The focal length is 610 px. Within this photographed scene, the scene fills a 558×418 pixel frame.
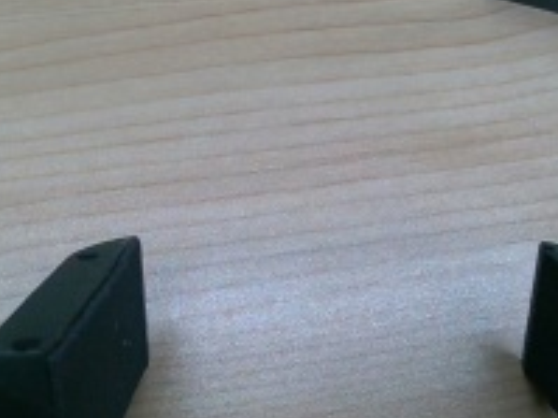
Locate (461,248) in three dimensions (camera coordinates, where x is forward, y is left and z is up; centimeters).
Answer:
(12.0, -3.6, -0.8)

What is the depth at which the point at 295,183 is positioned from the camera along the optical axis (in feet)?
0.418

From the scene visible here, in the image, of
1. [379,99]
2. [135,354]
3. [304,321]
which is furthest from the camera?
[379,99]

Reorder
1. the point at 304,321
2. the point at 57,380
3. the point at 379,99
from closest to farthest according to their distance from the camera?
1. the point at 57,380
2. the point at 304,321
3. the point at 379,99

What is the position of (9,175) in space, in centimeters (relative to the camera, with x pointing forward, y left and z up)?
(12.9, 5.7, 0.7)

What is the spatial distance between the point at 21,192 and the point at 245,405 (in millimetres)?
65

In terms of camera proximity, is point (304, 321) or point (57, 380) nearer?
point (57, 380)

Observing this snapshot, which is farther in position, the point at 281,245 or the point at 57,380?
the point at 281,245

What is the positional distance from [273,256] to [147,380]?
33 millimetres

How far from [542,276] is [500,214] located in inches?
1.43

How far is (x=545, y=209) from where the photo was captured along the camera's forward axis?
0.125 meters

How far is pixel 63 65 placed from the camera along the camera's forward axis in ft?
0.477

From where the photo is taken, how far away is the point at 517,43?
0.150 metres

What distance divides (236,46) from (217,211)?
47 mm

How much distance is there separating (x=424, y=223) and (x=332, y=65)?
0.152 ft

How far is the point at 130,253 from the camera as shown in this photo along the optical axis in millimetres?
86

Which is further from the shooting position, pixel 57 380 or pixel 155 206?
pixel 155 206

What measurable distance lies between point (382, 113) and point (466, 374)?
2.39 inches

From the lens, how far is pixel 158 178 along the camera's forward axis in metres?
0.128

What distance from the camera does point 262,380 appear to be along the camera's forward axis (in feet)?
0.345

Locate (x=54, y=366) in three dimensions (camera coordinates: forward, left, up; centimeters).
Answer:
(6.1, 2.3, -1.6)

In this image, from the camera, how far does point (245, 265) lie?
0.117 metres

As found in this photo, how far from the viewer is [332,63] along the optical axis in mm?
146
